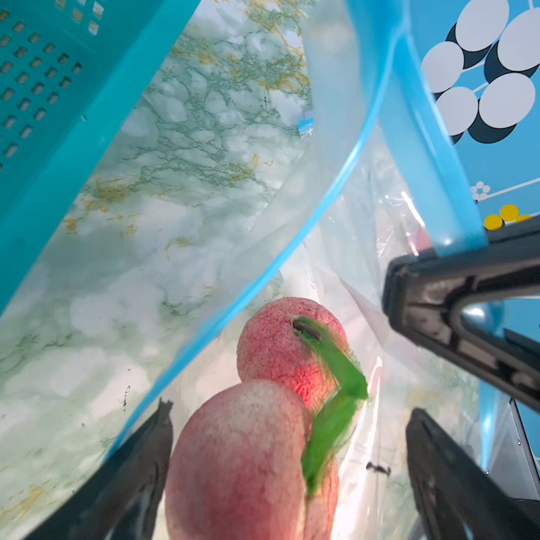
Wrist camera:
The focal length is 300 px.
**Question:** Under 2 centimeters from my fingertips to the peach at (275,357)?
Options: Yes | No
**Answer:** No

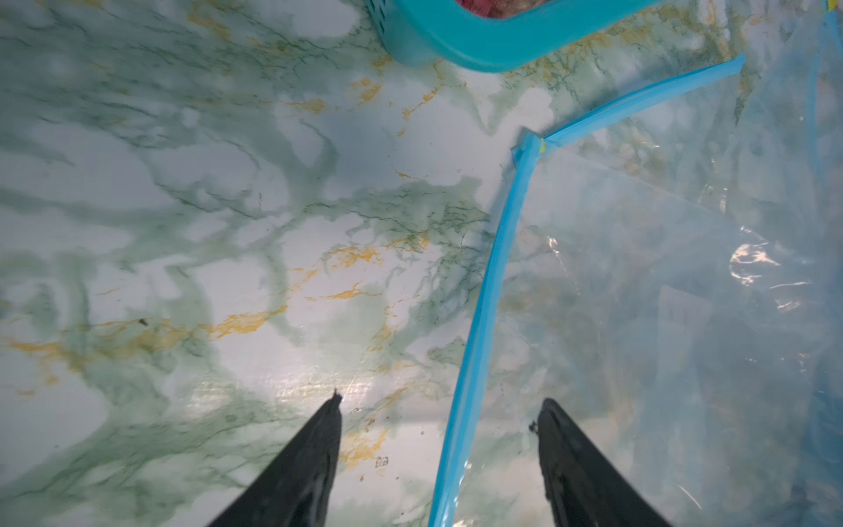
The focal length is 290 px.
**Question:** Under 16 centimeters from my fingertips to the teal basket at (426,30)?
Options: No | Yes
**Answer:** Yes

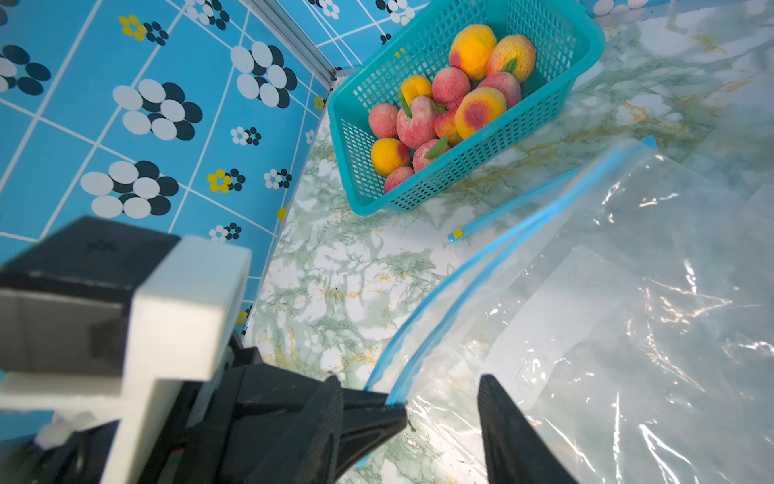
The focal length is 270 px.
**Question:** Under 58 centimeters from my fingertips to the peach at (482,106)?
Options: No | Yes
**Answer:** Yes

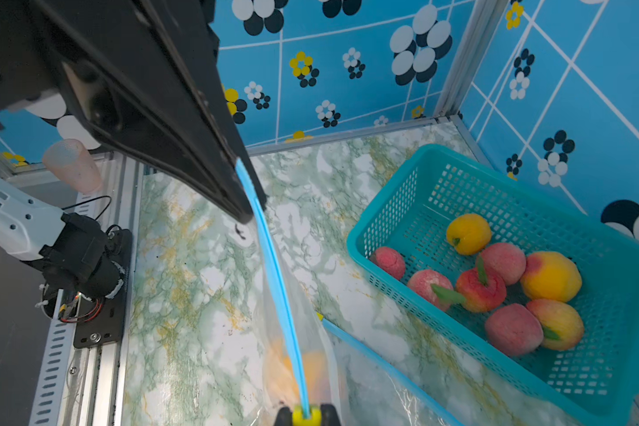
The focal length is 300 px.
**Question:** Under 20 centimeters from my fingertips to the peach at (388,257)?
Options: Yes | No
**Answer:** No

